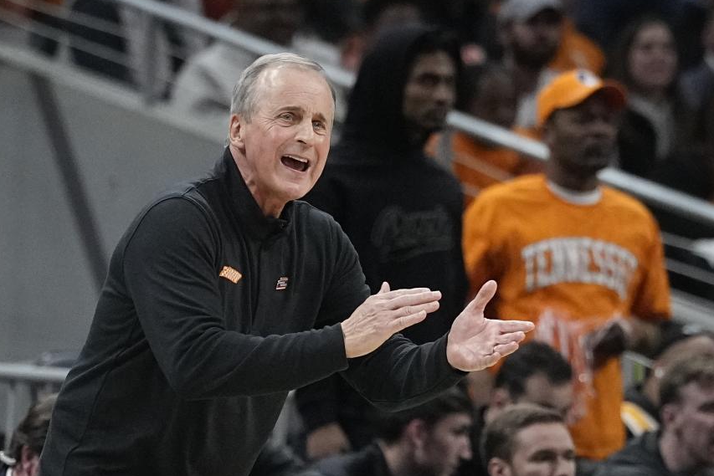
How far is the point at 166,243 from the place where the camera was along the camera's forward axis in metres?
6.25

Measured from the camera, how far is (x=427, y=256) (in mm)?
11414

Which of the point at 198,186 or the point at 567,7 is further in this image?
the point at 567,7

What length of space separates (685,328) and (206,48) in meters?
5.31

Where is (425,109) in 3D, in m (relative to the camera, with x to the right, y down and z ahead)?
(0.24, -0.46, 11.86)

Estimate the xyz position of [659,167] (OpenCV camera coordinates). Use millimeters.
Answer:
(1490, -347, 16502)

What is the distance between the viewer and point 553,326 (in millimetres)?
12430

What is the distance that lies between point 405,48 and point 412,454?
4.81 feet

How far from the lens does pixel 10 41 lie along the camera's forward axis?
18.0 metres

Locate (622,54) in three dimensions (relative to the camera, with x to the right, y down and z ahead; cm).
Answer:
(146, -101, 1846)

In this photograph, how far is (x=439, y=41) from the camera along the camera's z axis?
1217 cm

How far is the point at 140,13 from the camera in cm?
1703

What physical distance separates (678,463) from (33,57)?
23.0ft

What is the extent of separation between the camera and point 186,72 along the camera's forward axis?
54.7ft

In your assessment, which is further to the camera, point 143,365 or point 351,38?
point 351,38

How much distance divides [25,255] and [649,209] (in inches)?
138

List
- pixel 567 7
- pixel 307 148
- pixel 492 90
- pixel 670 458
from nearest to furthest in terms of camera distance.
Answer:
pixel 307 148 → pixel 670 458 → pixel 492 90 → pixel 567 7

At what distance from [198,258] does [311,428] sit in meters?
5.00

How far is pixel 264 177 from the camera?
21.4 ft

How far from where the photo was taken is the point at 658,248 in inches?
511

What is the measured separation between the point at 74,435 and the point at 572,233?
6164 millimetres

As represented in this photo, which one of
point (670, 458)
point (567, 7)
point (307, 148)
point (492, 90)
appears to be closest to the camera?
point (307, 148)
